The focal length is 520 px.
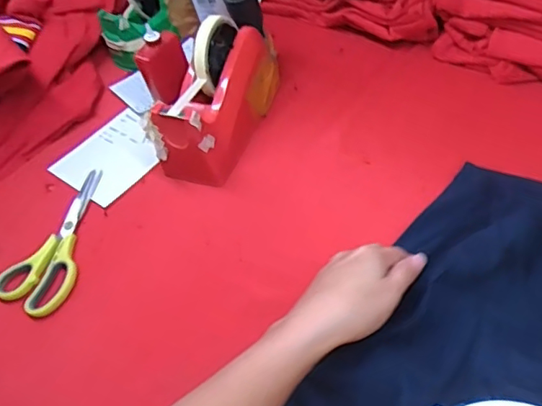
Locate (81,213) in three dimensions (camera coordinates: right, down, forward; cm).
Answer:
(-20.6, 1.5, 63.1)

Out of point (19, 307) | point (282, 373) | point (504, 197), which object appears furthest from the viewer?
point (19, 307)

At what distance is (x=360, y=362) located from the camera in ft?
1.284

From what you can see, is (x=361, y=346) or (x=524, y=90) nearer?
(x=361, y=346)

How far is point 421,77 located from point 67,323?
505mm

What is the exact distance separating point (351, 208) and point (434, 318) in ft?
0.688

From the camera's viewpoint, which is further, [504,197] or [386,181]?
[386,181]

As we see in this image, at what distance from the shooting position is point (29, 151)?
0.715 m

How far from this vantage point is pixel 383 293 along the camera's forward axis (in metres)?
0.373

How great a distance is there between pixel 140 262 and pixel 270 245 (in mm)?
137

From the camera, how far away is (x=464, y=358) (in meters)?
0.408

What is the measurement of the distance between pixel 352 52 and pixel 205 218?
1.034 ft

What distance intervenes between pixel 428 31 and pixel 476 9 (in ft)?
0.249

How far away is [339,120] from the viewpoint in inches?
25.84

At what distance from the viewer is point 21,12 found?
0.825 meters

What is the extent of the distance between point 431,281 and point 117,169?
405 millimetres

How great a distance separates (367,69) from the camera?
70.7 centimetres

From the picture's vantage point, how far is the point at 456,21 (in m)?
0.650

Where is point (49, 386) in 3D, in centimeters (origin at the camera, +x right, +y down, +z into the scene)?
(-20.7, 17.8, 52.4)

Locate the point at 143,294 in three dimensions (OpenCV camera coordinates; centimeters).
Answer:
(-12.9, 9.7, 56.4)

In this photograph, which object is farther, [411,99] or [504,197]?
[411,99]

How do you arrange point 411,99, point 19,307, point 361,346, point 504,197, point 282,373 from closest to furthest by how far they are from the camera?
point 282,373 → point 361,346 → point 504,197 → point 19,307 → point 411,99

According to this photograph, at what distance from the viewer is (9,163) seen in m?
0.713
